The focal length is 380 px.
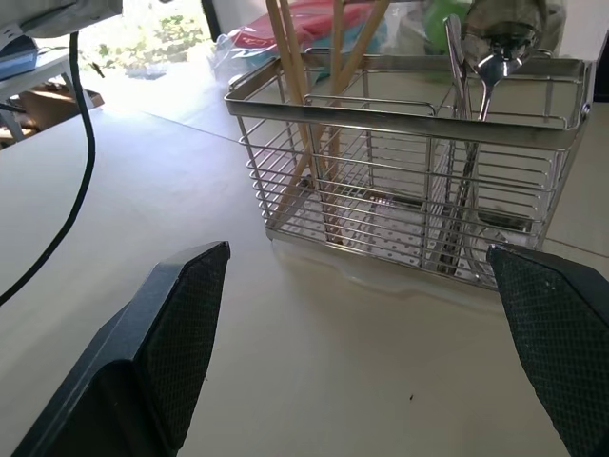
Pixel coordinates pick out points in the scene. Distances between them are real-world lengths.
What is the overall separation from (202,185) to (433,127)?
0.315m

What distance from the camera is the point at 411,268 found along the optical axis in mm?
286

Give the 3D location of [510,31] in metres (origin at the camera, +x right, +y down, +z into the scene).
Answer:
(0.113, -0.106, 0.201)

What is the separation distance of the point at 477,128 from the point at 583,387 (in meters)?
0.142

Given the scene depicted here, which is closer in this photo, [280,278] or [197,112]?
[280,278]

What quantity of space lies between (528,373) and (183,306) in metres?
0.075

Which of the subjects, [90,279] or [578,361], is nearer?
[578,361]

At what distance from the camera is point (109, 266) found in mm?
356

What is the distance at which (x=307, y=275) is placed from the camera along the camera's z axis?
1.018 feet

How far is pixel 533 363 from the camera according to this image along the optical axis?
0.262 feet

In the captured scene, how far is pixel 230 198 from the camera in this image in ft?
1.360

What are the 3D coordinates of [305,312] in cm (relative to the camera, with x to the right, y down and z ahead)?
(0.4, 6.3, 28.2)

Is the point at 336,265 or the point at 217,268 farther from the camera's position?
the point at 336,265

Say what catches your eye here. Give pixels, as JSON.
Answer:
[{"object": "silver wire-grid basket", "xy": [409, 181]}]

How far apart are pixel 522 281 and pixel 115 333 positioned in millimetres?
84

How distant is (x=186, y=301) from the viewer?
0.073 m

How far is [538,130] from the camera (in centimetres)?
17.0

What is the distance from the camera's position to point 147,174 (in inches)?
19.04
